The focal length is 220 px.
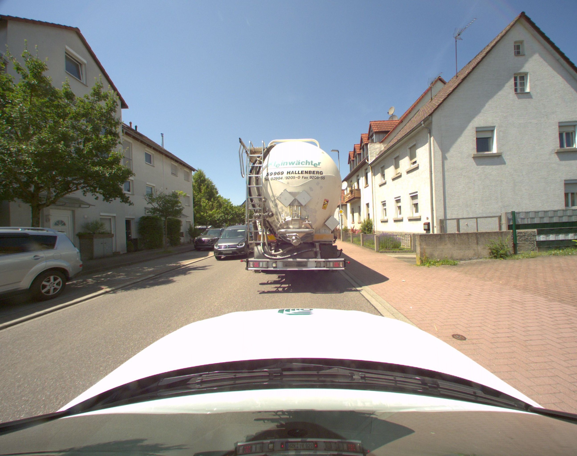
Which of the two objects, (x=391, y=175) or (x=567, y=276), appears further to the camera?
(x=391, y=175)

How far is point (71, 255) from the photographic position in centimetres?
566

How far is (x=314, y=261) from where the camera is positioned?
17.0ft

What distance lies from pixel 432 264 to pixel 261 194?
5970 mm

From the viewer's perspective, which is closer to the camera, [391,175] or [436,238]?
[436,238]

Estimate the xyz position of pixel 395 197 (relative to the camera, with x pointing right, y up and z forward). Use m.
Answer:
(7.37, 2.06, 15.47)

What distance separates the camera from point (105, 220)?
13.3 metres

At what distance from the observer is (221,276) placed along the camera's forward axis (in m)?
7.03

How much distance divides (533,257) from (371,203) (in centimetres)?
1360

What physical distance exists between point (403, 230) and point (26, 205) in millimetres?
19362

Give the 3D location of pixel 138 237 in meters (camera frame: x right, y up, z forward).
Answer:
(-11.53, -0.76, 16.18)

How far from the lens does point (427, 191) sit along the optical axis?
1170cm

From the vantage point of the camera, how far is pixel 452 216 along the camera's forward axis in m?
11.0

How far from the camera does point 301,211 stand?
5.15m

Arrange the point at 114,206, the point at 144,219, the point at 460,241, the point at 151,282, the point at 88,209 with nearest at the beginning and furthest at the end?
1. the point at 151,282
2. the point at 460,241
3. the point at 88,209
4. the point at 114,206
5. the point at 144,219

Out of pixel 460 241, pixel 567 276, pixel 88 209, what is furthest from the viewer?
pixel 88 209

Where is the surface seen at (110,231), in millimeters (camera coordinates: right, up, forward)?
(-11124, -252, 13188)

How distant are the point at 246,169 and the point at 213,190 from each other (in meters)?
46.4

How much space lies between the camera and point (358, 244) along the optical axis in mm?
14957

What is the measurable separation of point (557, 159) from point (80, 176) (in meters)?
20.1

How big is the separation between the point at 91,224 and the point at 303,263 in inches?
508

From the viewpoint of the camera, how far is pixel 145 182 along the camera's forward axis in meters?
17.1

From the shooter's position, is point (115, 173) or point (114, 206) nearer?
point (115, 173)
